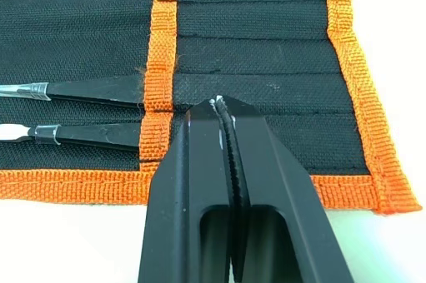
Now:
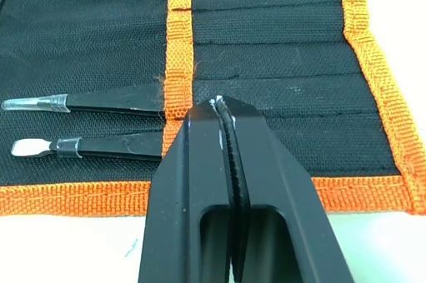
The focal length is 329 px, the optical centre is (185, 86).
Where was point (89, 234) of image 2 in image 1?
[64, 220]
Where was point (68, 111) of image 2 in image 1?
[49, 99]
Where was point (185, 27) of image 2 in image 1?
[169, 19]
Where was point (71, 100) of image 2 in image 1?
[51, 88]
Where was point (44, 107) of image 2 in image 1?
[24, 95]
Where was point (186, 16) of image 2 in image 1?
[171, 7]
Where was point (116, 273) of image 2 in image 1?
[88, 259]
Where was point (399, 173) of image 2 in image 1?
[369, 173]
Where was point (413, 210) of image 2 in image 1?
[378, 209]
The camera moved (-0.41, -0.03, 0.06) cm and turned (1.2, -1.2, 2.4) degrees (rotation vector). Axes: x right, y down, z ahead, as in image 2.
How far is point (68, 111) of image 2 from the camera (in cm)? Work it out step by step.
Match in image 1: (49, 99)
Lens distortion: small
With the camera's turn undone = (49, 99) rotated by (-1.2, 1.2, -2.4) degrees = (58, 111)
Shift in x = 58 - 68 = -10 px
Pixels from centre = 58 - 185 = -127 px
Depth = (focal length × move right - pixels from centre × move ahead) / shift = (329 × (-0.41) - (-127) × 0.06) / (-10) = (-134.89 - (-7.62)) / (-10) = -127.27 / (-10) = 12.7 cm
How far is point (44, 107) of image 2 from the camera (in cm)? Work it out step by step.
Match in image 1: (24, 95)
Lens distortion: small
With the camera's turn undone = (24, 95) rotated by (-1.2, 1.2, -2.4) degrees = (33, 108)
Shift in x = 33 - 44 = -11 px
Pixels from centre = 33 - 185 = -152 px
Depth = (focal length × move right - pixels from centre × move ahead) / shift = (329 × (-0.41) - (-152) × 0.06) / (-11) = (-134.89 - (-9.12)) / (-11) = -125.77 / (-11) = 11.4 cm
